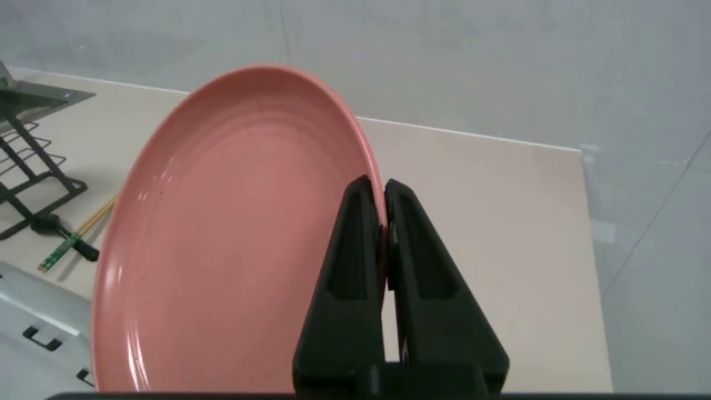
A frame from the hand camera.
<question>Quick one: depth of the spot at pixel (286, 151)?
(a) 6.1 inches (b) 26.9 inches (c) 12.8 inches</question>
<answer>a</answer>
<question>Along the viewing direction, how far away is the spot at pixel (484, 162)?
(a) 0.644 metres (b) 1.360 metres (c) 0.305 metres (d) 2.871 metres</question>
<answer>a</answer>
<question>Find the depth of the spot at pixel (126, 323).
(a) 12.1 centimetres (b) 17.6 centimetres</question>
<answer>b</answer>
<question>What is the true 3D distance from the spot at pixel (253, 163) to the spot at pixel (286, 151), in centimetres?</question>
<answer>1.9 centimetres</answer>
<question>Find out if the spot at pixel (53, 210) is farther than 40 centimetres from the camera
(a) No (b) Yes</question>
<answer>b</answer>
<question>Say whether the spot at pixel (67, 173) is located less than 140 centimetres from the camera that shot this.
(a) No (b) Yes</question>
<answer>b</answer>
